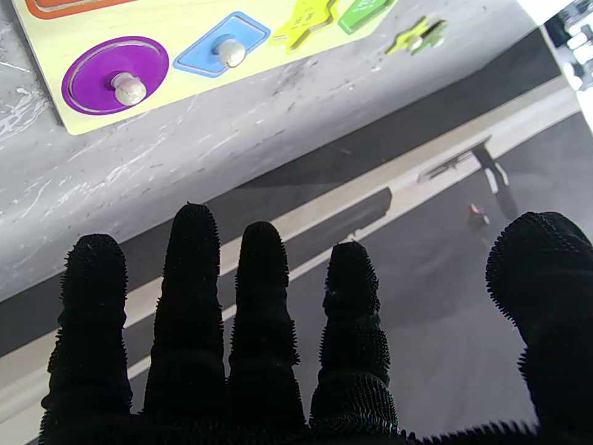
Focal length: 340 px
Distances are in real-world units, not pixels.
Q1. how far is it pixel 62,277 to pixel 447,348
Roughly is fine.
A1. I'd say 26 in.

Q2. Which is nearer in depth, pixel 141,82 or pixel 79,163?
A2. That would be pixel 141,82.

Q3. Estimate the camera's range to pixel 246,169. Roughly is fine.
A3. The camera is 18 in from pixel 246,169.

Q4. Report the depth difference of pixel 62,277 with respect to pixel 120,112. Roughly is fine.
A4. By about 9 in.

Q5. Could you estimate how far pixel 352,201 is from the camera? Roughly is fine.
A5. It's 25 in away.

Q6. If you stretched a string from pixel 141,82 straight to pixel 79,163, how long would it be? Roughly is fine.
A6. Approximately 3 in.

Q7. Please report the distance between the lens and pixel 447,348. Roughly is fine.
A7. The depth is 26 in.

